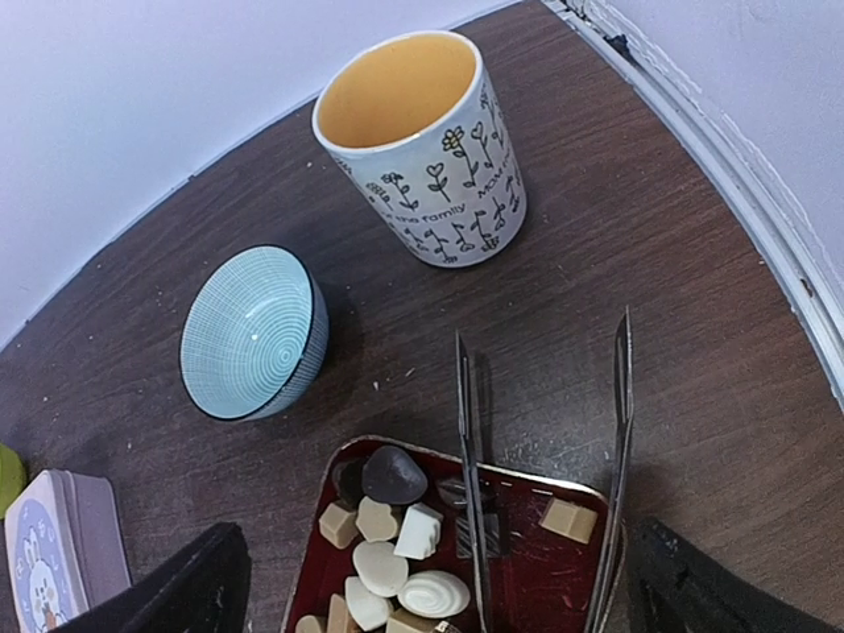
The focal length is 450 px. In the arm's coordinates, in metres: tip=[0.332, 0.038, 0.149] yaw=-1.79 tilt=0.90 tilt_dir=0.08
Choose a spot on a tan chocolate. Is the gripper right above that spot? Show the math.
Tan chocolate: at (567, 520)
Going straight down, the gripper lands at: (528, 523)
Offset right in the picture: about 0.021 m
Offset up in the picture: about 0.001 m
Picture right, in the arm's axes = (cos(yaw), sin(yaw)) = (cos(-1.79), sin(-1.79)) = (-0.217, -0.976)
Picture up, in the arm's axes = (-sin(yaw), cos(yaw)) = (0.976, -0.217)
Move = offset right * picture right + offset up * picture up = 0.021 * (-0.217, -0.976) + 0.001 * (0.976, -0.217) = (-0.004, -0.021) m
Target = tip + move = (0.332, 0.038) + (-0.004, -0.021) = (0.328, 0.017) m
Length of the move = sqrt((-0.004)^2 + (-0.021)^2) = 0.021 m
Lined up (within 0.02 m)? 0.021 >= 0.02, so no
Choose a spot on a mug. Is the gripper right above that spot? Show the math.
Mug: at (409, 119)
Going straight down, the gripper lands at: (528, 523)
Offset right in the picture: about -0.033 m
Offset up in the picture: about 0.212 m
Picture right, in the arm's axes = (cos(yaw), sin(yaw)) = (cos(-1.79), sin(-1.79)) = (-0.217, -0.976)
Picture up, in the arm's axes = (-sin(yaw), cos(yaw)) = (0.976, -0.217)
Move = offset right * picture right + offset up * picture up = -0.033 * (-0.217, -0.976) + 0.212 * (0.976, -0.217) = (0.214, -0.014) m
Target = tip + move = (0.332, 0.038) + (0.214, -0.014) = (0.546, 0.024) m
Length of the move = sqrt(0.214^2 + (-0.014)^2) = 0.214 m
Lined up (within 0.02 m)? 0.214 >= 0.02, so no
